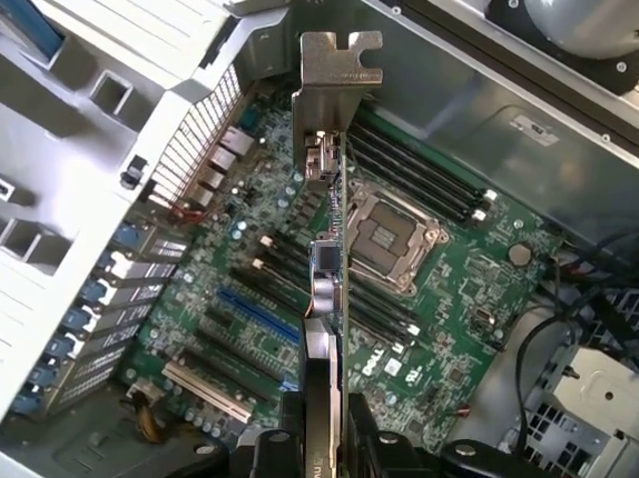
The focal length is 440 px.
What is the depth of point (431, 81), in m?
0.299
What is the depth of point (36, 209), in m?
0.408
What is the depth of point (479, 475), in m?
0.106
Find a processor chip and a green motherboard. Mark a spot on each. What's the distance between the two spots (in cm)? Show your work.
Processor chip: pixel (394, 233), depth ~ 39.0 cm
Green motherboard: pixel (223, 325), depth ~ 38.7 cm
Difference in the image plane ~ 17.1 cm
Depth difference = 39.0 - 38.7 = 0.3 cm
Distance = sqrt(difference in the image plane**2 + depth difference**2) = sqrt(17.1**2 + 0.3**2) = 17.1 cm
